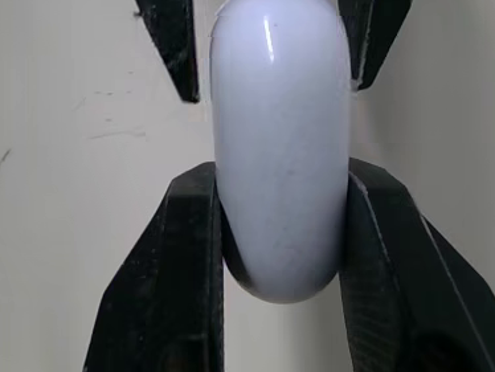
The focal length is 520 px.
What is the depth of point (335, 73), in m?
0.072
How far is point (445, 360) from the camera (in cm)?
5.8
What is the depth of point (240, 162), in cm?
7.2
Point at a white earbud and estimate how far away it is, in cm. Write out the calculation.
Pixel: (278, 48)
Opposite edges: (215, 139), (348, 139)
Span in the image = 348 - 215 = 133 px
Physical span ≈ 1.9 cm
Distance from the camera = focal length × physical span / span in the image = 520 × 1.9 / 133 = 7.4 cm
